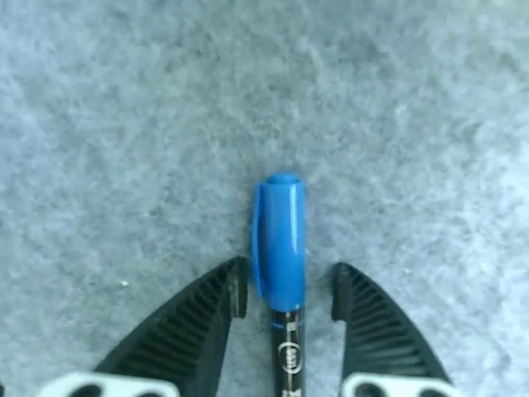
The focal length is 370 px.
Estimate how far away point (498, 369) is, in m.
0.125
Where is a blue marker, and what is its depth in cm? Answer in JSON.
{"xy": [278, 225], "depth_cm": 10.6}
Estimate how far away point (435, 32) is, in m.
0.104
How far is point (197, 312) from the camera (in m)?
0.096
